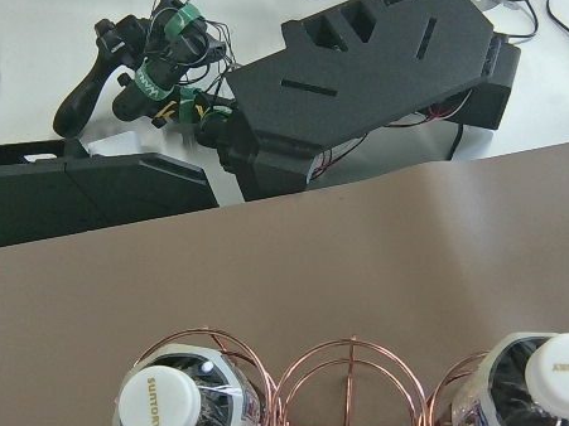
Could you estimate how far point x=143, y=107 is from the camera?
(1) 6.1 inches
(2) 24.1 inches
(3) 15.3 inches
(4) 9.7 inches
2
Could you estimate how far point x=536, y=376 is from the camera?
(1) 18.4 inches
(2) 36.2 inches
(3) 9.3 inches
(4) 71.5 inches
3
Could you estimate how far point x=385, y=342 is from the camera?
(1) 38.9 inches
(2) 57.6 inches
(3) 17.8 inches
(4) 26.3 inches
3
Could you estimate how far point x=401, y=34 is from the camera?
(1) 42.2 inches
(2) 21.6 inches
2
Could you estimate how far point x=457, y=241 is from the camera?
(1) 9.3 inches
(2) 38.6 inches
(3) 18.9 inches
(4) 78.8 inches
3
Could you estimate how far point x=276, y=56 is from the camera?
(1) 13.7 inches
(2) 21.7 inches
2
